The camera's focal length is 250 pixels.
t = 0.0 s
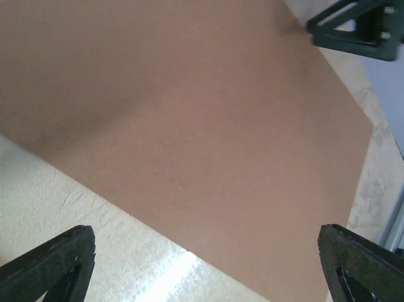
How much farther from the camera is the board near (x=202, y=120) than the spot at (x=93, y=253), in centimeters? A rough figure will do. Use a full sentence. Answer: Subtracting the depth of the spot at (x=93, y=253) from that of the board near (x=202, y=120) gives 13 centimeters.
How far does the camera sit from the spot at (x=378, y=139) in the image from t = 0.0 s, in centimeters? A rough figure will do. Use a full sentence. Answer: The spot at (x=378, y=139) in the image from t = 0.0 s sits 40 centimeters from the camera.
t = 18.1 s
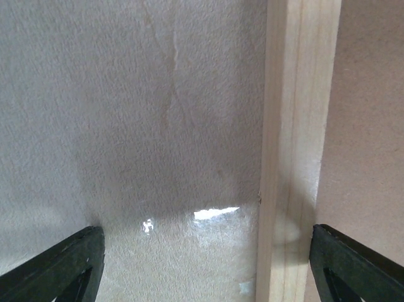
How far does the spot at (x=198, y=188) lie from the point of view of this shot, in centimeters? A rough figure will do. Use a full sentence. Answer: The z-distance from the camera to the spot at (x=198, y=188) is 9 centimeters.
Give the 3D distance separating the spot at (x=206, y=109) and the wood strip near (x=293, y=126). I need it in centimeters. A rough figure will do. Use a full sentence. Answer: The distance of the spot at (x=206, y=109) from the wood strip near (x=293, y=126) is about 3 centimeters.
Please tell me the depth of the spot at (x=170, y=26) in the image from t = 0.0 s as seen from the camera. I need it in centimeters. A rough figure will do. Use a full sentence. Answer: The spot at (x=170, y=26) in the image from t = 0.0 s appears at a camera distance of 22 centimeters.
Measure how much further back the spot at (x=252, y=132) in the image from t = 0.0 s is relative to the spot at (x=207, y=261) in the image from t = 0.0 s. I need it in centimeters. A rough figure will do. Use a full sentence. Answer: Behind the spot at (x=207, y=261) in the image from t = 0.0 s, at a greater camera distance, sits the spot at (x=252, y=132) in the image from t = 0.0 s, by 4 centimeters.
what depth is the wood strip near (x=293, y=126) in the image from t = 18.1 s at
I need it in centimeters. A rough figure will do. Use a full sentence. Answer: The estimated depth of the wood strip near (x=293, y=126) in the image from t = 18.1 s from the camera is 8 centimeters.
